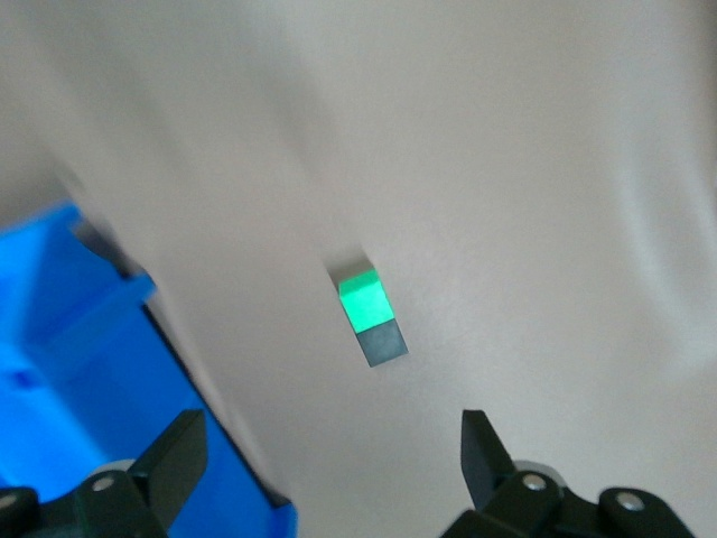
lateral offset of the blue bin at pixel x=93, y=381 from the gripper fingers?
A) 152 millimeters to the right
B) 152 millimeters to the left
B) 152 millimeters to the left
Distance the end effector must still advance to draw level with the blue bin?
A) 96 millimeters
B) 177 millimeters
C) 51 millimeters
A) 96 millimeters
